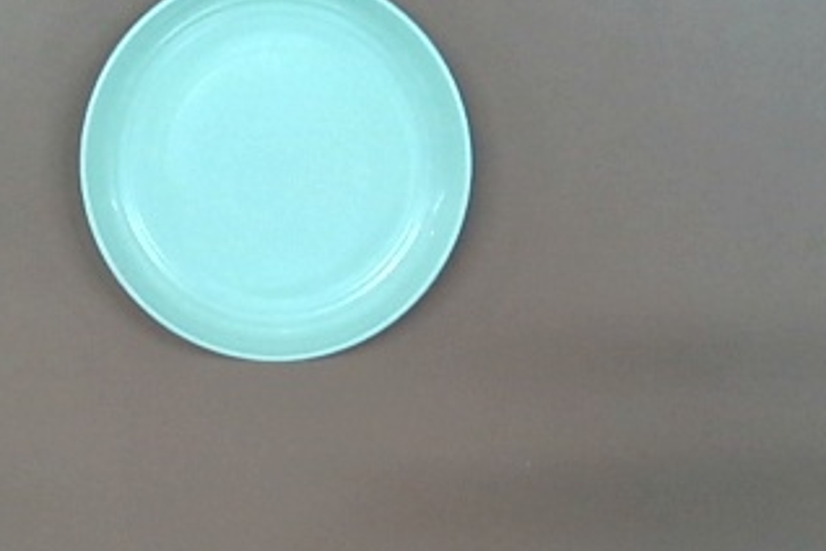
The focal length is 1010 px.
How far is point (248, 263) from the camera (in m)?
0.543
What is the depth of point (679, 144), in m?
0.535
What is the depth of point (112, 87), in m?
0.503
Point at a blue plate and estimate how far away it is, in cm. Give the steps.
Pixel: (274, 136)
Endpoints: (81, 163), (468, 163)
Apparent span = 468 - 81 = 387 px
Real span ≈ 19.7 cm
Distance = focal length * real span / apparent span = 1010 * 19.7 / 387 = 51.4 cm
